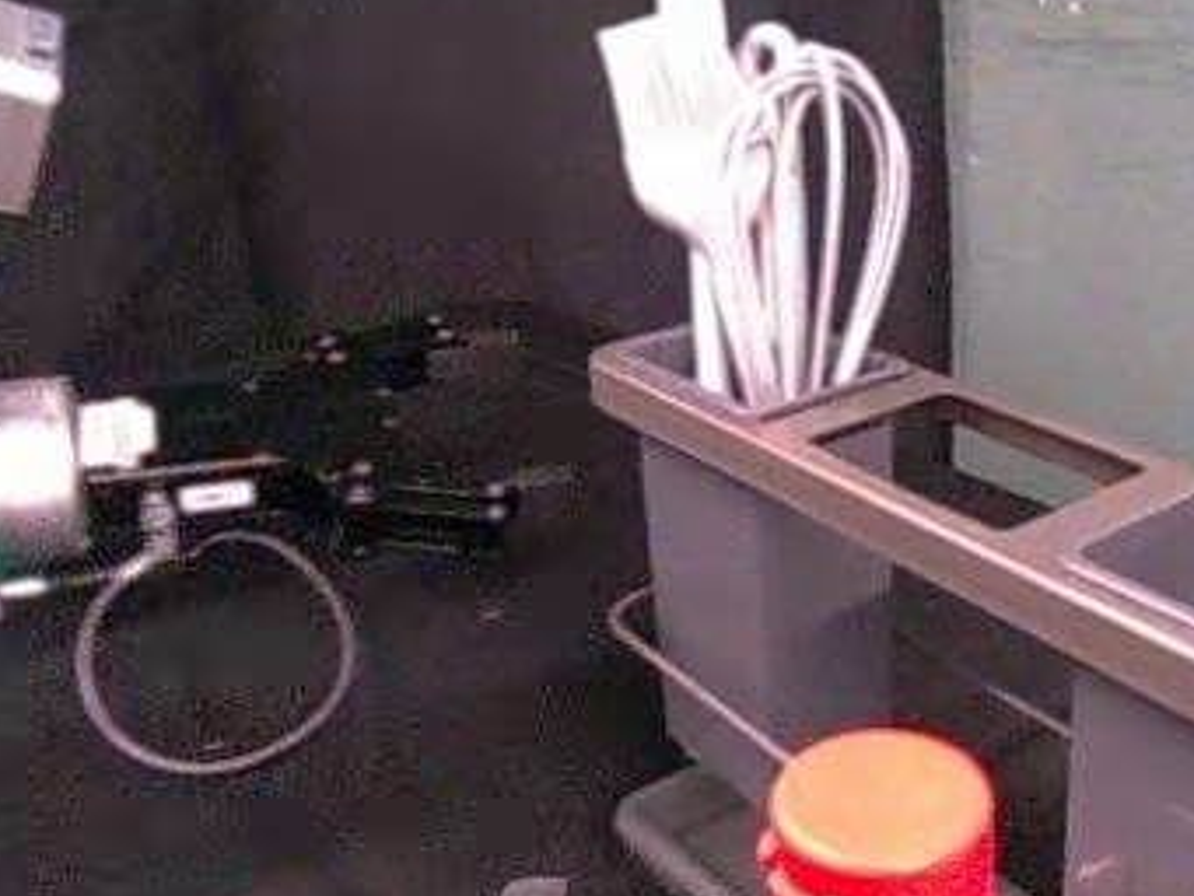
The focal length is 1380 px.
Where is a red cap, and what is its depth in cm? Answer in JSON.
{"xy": [877, 852], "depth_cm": 17.0}
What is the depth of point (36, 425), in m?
0.41
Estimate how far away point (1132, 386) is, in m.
0.97
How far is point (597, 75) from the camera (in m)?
0.94
